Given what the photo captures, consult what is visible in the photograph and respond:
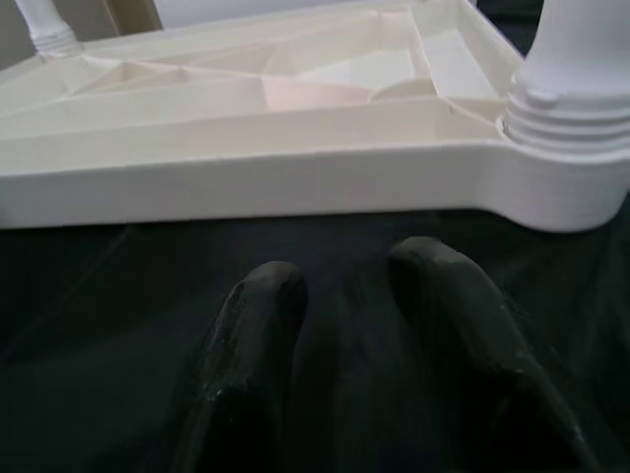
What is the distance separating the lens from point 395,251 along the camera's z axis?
9.5 cm

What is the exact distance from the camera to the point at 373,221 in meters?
0.14

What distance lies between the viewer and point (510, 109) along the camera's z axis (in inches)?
5.09

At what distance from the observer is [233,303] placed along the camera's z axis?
0.07m

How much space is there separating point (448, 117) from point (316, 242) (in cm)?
6.4

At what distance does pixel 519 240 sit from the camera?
0.12 metres

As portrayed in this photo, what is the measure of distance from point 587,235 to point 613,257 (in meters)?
0.01

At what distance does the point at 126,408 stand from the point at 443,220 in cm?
10.9

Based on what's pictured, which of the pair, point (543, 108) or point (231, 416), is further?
point (543, 108)

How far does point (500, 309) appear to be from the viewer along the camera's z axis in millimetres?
63

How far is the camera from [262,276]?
0.08 metres

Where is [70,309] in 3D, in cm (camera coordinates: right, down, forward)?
(-8.9, 2.8, 14.4)

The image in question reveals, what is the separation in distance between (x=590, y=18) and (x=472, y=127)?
0.04 metres

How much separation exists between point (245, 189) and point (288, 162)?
23mm

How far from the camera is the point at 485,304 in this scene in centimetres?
6.3

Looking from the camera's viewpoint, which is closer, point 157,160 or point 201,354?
point 201,354

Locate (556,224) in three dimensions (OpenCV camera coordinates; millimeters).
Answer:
(78, -2, 128)

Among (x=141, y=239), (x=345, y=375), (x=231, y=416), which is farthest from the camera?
(x=141, y=239)

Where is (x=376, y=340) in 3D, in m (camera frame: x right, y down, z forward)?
(0.017, 0.030, 0.111)

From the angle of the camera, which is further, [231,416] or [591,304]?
[591,304]

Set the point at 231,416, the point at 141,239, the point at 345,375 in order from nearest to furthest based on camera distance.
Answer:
the point at 231,416 < the point at 345,375 < the point at 141,239

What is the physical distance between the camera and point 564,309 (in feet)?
0.36
